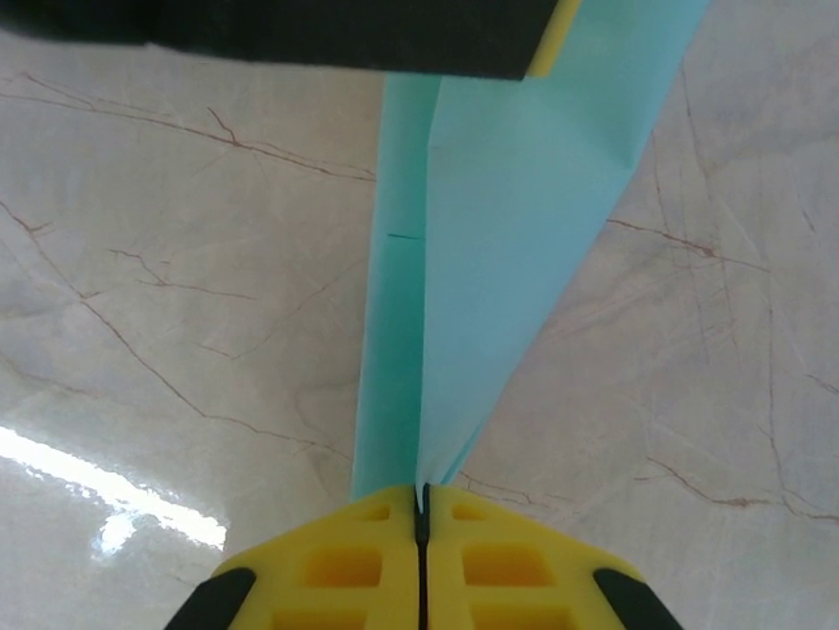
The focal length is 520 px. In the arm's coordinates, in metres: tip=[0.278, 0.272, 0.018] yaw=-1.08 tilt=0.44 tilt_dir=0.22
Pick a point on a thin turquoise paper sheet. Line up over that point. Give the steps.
Thin turquoise paper sheet: at (505, 176)
Where the gripper would land: (415, 492)
Gap right in the picture ≈ 0.019 m
Gap up in the picture ≈ 0.063 m
Picture right, in the arm's axes = (cos(yaw), sin(yaw)) = (cos(-1.08), sin(-1.08)) = (0.471, -0.882)
Picture up, in the arm's axes = (-sin(yaw), cos(yaw)) = (0.882, 0.471)
Move = gap right * picture right + gap up * picture up = 0.019 * (0.471, -0.882) + 0.063 * (0.882, 0.471) = (0.065, 0.013) m
Goal = tip + move = (0.278, 0.272) + (0.065, 0.013) = (0.343, 0.285) m
Distance to move = sqrt(0.065^2 + 0.013^2) = 0.066 m
Already lined up (within 0.02 m)? 0.066 >= 0.02, so no
